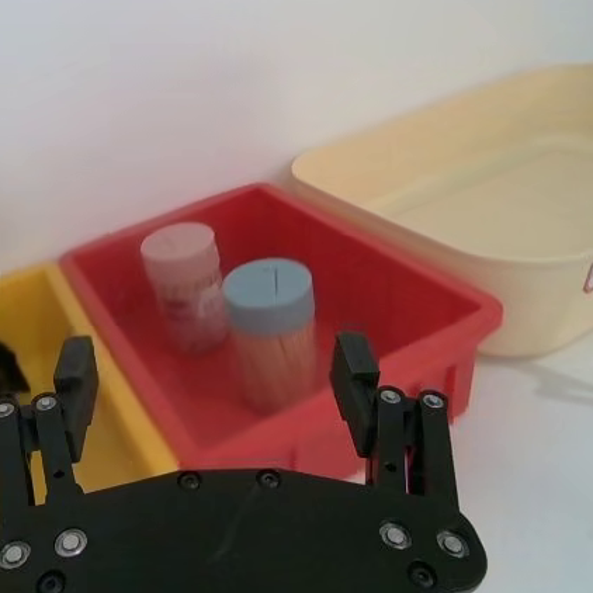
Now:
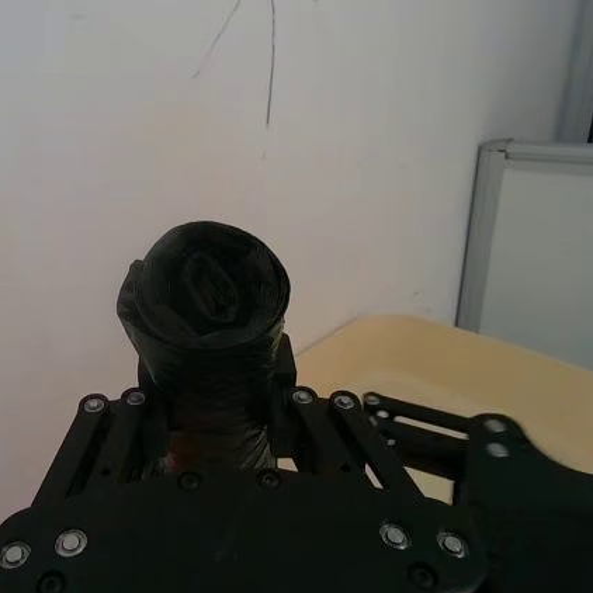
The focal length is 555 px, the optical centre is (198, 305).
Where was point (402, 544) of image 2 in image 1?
on the gripper
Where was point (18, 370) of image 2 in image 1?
[169, 45]
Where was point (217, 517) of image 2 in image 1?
on the gripper
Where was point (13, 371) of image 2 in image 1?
[164, 45]
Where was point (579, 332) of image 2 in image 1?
out of view
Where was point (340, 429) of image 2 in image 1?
on the gripper
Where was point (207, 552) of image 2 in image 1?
on the gripper
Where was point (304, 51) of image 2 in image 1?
out of view
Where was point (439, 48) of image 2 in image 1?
out of view
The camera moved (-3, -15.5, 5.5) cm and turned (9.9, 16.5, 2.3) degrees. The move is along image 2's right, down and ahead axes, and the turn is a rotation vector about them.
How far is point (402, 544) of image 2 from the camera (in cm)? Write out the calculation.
Same point in image 1: it moves with the camera, so can't triangulate
Depth ~ 10.3 cm
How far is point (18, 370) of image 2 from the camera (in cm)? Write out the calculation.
Same point in image 1: (169, 45)
Lens distortion: small
Corrected for the turn = (169, 45) rotated by (-9.9, -16.5, -2.3) degrees = (0, 148)
Shift in y = 148 - 370 = -222 px
Pixels from centre = 148 - 305 = -157 px
Depth = (focal length * move down - pixels from centre * move ahead) / shift = (555 * (-15.5) - (-157) * 5.5) / (-222) = (-8602.5 - (-863.5)) / (-222) = -7739 / (-222) = 34.9 cm
